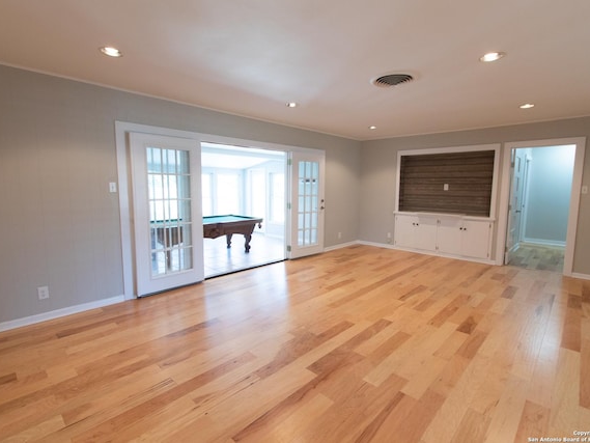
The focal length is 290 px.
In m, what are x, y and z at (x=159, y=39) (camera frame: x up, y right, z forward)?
(1.35, -1.01, 2.16)

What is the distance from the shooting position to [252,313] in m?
3.21

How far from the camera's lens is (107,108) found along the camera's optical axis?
10.4ft

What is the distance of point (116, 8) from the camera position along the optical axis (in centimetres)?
179

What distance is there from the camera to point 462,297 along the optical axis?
12.4ft

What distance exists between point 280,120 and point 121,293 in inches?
135

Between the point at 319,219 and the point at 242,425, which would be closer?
the point at 242,425

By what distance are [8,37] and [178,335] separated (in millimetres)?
2712

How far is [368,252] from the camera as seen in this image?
6221 millimetres

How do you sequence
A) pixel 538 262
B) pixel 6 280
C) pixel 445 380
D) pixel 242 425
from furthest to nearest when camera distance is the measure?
1. pixel 538 262
2. pixel 6 280
3. pixel 445 380
4. pixel 242 425

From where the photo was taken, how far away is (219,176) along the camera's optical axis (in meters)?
8.97

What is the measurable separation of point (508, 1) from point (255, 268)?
14.1 ft

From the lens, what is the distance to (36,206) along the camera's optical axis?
2.82 metres

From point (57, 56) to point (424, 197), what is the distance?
20.6 ft

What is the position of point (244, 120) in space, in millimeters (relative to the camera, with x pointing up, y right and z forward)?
(1547, -787, 4510)

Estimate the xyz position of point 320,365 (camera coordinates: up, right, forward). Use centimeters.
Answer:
(-112, 20, 231)

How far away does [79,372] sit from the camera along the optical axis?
2.15 metres

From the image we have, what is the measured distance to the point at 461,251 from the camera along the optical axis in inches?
225

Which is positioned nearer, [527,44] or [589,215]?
[527,44]

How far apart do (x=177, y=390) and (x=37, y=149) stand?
2.65 meters

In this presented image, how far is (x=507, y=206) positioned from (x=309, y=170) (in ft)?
11.6

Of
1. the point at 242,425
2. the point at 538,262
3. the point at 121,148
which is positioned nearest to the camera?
the point at 242,425
